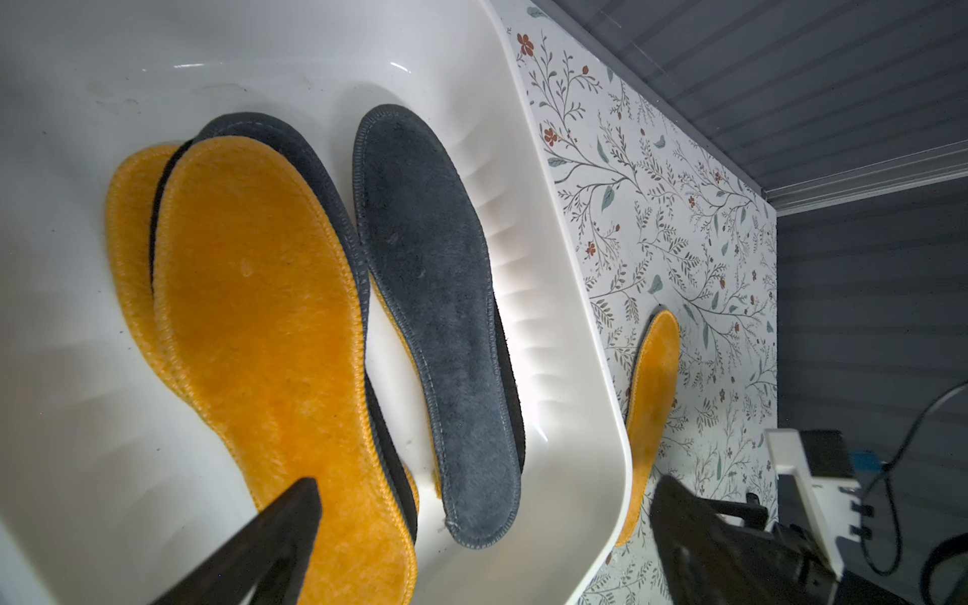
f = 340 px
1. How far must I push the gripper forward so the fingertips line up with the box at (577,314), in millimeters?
About 136mm.
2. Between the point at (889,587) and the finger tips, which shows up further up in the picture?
The finger tips.
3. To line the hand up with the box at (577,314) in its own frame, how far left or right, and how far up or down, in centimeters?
6.3cm to the right, 2.1cm down.
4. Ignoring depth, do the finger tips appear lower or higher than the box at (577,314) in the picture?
Lower.
